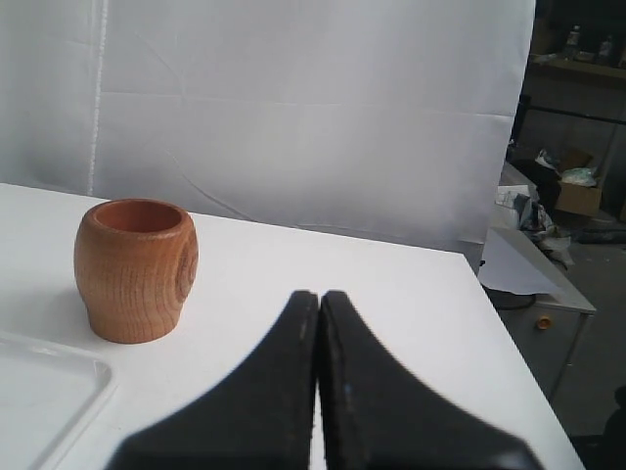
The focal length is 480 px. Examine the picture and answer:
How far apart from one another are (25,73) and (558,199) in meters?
2.738

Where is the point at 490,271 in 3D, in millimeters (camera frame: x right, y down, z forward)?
(382, 119, 1038)

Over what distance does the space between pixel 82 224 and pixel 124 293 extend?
67mm

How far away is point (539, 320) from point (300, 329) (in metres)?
1.062

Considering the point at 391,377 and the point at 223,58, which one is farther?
the point at 223,58

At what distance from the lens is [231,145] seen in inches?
31.41

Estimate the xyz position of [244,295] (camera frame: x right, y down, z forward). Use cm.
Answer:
(-7.6, 8.9, 54.1)

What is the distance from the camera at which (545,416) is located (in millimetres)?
433

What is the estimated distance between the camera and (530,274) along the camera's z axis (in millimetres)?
1062

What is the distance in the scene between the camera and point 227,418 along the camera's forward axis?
0.062m

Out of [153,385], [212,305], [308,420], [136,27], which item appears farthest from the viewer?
[136,27]

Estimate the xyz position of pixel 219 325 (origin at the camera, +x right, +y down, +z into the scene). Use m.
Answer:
(-0.092, 0.109, 0.483)

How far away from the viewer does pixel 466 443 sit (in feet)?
0.181

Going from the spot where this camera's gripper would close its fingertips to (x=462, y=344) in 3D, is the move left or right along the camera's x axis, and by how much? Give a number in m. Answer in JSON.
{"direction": "right", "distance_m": 0.159}

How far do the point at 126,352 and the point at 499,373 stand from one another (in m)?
0.354

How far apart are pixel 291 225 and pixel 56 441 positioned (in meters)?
0.549

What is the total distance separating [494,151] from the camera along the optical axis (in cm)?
76.9

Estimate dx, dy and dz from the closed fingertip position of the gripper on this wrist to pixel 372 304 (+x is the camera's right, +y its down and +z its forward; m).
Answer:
(0.069, 0.069, 0.445)

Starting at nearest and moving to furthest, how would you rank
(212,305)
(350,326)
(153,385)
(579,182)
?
(350,326), (153,385), (212,305), (579,182)

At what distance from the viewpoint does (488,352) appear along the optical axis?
51.2cm

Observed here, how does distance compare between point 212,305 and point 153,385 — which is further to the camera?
point 212,305

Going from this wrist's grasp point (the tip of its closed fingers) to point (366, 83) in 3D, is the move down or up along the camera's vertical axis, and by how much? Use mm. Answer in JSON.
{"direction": "up", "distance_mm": 239}

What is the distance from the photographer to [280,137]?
2.590ft

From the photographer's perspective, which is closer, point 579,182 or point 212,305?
point 212,305

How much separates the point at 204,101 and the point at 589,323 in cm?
88.9

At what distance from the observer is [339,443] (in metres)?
0.062

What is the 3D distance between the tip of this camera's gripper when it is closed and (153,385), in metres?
0.323
